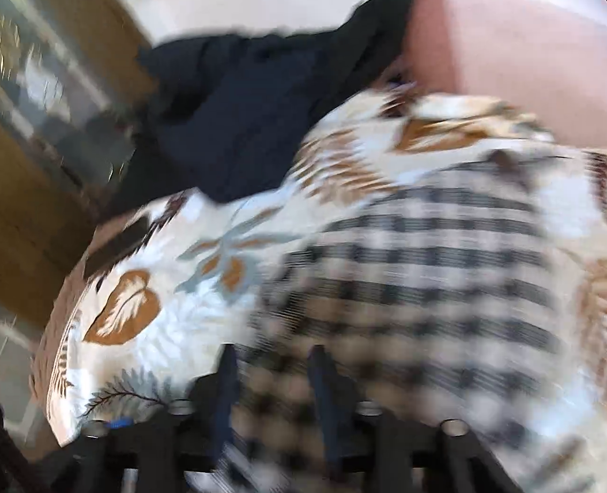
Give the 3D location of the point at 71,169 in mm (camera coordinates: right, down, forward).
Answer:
(-705, -263, 656)

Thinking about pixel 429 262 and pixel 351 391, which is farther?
pixel 429 262

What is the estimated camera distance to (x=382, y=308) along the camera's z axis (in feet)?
0.63

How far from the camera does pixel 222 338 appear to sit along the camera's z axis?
22.5 centimetres

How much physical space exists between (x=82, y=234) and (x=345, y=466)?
98.0 cm

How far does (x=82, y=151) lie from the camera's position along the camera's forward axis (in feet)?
2.23

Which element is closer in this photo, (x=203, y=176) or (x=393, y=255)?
(x=393, y=255)

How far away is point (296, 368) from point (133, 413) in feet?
0.59

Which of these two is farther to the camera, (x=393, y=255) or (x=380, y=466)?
(x=393, y=255)

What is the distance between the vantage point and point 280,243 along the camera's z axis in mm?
286

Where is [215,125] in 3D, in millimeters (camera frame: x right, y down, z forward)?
(-114, -168, 355)

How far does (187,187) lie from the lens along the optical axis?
1.489 feet

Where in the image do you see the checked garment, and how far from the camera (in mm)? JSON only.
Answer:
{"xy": [419, 273], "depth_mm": 201}

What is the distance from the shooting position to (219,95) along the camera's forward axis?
354mm

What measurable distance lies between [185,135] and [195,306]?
0.26 metres

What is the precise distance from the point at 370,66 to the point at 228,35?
249 millimetres

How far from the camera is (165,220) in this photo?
41.4 centimetres

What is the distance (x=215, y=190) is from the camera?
0.38m
